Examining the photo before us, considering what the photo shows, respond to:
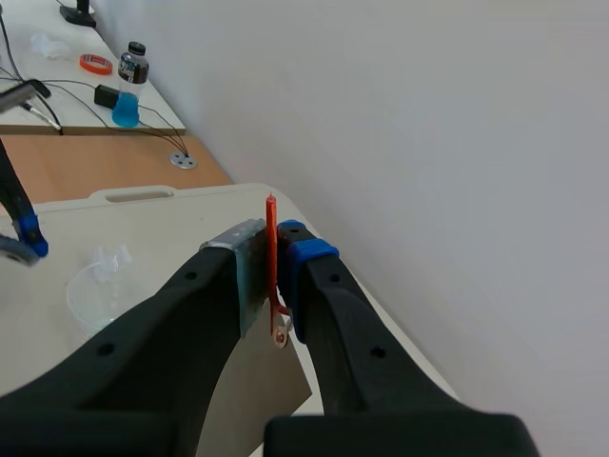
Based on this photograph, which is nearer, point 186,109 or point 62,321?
point 62,321

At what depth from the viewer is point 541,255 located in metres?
0.57

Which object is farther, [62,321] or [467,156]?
[467,156]

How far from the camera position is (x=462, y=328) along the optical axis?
67.4 cm

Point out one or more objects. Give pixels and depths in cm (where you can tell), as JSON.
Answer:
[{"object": "tape roll", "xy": [96, 64], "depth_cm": 117.7}, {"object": "plate", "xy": [271, 401]}, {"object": "thin orange handle", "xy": [271, 249]}]

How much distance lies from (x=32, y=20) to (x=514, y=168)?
4.944 ft

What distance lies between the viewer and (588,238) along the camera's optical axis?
0.52 metres

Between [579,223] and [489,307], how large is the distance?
19.6 cm

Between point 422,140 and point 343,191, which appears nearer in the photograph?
point 422,140

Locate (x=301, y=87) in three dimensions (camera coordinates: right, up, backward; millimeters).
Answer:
(-19, 312, -833)

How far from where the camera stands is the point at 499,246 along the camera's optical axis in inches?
23.92

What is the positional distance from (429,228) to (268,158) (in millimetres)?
455

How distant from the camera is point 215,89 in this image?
1.05m

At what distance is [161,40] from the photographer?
1198 millimetres

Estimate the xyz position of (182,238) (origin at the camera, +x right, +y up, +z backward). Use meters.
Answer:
(-0.186, -0.018, -0.543)

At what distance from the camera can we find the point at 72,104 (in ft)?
3.26

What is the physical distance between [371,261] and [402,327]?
147mm

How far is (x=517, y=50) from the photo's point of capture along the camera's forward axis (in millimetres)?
539
